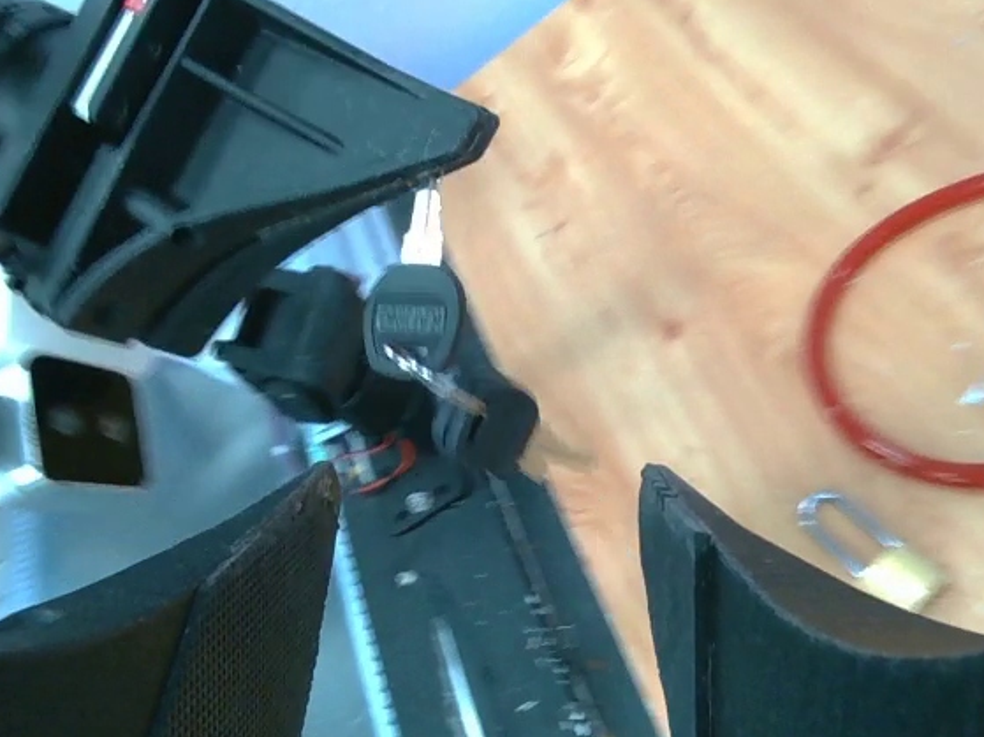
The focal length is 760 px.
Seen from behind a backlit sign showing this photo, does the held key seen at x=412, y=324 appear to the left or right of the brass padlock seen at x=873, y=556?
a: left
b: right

b

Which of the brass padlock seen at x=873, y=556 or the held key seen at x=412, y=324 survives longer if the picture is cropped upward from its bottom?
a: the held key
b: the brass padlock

a

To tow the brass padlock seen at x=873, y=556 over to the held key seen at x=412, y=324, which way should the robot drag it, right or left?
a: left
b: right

a

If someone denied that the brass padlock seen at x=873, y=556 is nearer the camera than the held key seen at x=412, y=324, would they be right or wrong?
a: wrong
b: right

b

